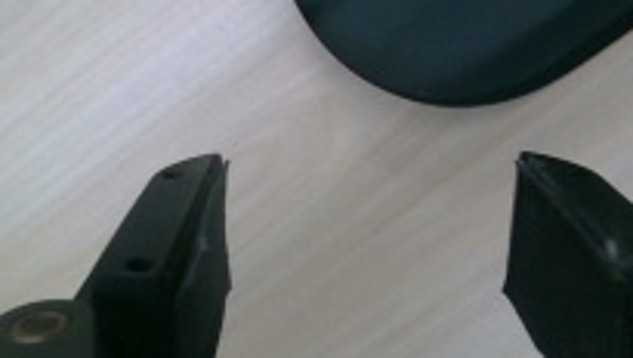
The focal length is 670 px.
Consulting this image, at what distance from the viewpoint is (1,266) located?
1.029 ft

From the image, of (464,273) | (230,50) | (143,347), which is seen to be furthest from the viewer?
(464,273)

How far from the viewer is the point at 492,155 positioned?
0.305m

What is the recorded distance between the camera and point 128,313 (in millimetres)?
74

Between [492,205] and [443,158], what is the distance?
0.105ft

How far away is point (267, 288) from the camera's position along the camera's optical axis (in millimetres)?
317

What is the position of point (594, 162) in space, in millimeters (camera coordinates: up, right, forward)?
(8, 126, 307)

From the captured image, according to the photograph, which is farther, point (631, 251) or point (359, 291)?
point (359, 291)

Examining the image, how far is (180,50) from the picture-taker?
0.970 feet

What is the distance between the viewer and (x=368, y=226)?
0.311m

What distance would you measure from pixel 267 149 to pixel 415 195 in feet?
0.233

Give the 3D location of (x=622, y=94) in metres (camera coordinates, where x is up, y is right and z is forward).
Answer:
(0.038, 0.137, 0.300)

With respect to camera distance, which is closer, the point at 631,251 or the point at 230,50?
the point at 631,251

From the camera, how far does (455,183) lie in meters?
0.308

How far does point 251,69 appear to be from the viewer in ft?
0.975

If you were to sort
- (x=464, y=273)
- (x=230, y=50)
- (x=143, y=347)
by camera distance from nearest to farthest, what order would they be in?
1. (x=143, y=347)
2. (x=230, y=50)
3. (x=464, y=273)

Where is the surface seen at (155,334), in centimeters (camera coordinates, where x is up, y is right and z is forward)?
(-1.7, -1.8, 7.5)

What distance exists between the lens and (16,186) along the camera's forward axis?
306 mm

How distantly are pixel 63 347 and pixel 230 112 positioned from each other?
239 mm

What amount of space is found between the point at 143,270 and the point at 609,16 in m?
0.275

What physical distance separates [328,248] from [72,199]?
121mm

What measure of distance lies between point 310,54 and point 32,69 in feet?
0.409

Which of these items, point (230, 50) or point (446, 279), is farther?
point (446, 279)
